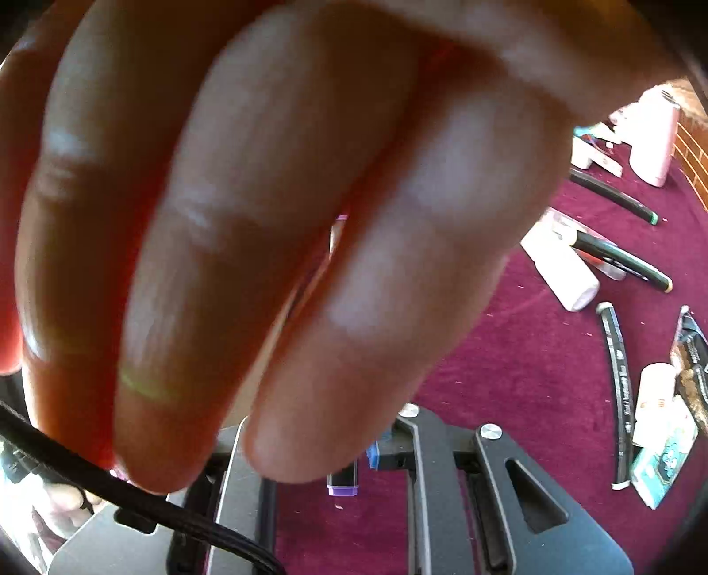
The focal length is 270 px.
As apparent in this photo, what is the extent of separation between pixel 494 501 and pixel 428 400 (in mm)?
137

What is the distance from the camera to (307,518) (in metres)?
0.151

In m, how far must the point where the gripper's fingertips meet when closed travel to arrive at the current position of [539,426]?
0.147

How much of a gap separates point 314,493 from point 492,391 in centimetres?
15.0

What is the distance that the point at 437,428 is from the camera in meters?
0.072

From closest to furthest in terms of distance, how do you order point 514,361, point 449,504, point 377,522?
point 449,504 → point 377,522 → point 514,361

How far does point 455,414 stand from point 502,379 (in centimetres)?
4.3

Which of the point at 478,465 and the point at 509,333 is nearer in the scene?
the point at 478,465

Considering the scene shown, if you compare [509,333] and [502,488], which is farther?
[509,333]

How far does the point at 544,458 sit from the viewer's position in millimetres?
118

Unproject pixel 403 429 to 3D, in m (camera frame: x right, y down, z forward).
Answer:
(0.020, 0.043, 0.076)

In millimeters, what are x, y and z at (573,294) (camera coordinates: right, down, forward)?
(179, 3, 152)

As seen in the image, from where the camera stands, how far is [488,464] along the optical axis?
56 millimetres

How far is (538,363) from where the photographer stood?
0.156m

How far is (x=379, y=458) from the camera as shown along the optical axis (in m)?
0.067

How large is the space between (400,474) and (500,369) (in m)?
0.102

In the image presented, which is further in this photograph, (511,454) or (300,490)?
(300,490)

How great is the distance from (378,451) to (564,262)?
0.656ft

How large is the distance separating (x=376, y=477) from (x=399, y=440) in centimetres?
12.0

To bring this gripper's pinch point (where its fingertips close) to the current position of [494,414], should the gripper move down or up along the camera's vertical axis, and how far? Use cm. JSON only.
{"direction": "down", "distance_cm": 4.8}

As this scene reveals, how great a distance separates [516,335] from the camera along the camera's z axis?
174 mm

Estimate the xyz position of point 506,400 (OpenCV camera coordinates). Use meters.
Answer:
(0.117, 0.077, 0.153)

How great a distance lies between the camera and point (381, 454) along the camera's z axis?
2.65 inches

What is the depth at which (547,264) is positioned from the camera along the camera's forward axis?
17.8cm

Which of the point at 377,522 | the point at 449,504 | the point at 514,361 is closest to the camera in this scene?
the point at 449,504

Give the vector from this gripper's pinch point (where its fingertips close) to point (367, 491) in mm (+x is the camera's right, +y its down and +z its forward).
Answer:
(18, 103, 24)

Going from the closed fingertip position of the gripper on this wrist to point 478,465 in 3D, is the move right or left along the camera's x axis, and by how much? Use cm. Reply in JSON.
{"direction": "right", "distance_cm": 3.9}
